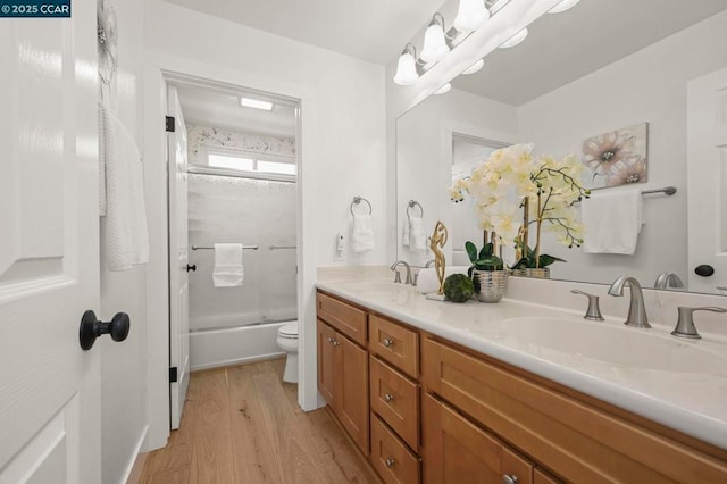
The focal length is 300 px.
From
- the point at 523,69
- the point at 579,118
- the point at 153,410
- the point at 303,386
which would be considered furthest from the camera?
the point at 303,386

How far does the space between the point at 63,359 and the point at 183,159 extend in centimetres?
192

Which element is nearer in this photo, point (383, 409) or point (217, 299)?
point (383, 409)

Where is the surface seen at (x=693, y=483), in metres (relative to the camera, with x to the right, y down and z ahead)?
(0.45, 0.33, 0.41)

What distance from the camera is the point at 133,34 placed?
139 centimetres

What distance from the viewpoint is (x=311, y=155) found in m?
1.93

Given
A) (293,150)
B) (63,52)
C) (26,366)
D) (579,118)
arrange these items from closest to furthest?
(26,366) < (63,52) < (579,118) < (293,150)

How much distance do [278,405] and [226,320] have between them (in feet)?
4.28

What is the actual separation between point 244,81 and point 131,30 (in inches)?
21.2

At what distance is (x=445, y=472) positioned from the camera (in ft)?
2.78

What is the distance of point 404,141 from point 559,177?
1125 mm

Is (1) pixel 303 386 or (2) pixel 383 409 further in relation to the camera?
(1) pixel 303 386

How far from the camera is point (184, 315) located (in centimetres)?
199

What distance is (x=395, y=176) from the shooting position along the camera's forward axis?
2129 millimetres

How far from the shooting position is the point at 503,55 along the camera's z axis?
1.37 metres

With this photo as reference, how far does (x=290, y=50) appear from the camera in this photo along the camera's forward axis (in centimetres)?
191

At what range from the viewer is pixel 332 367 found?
5.47ft

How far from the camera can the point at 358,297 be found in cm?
138

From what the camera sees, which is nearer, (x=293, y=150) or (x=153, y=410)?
(x=153, y=410)

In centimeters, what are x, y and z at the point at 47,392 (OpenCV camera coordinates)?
(-42, 20, 40)

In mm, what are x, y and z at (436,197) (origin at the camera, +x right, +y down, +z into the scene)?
(446, -273, 1818)

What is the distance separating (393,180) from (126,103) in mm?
1514

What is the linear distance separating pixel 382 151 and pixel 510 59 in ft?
3.36
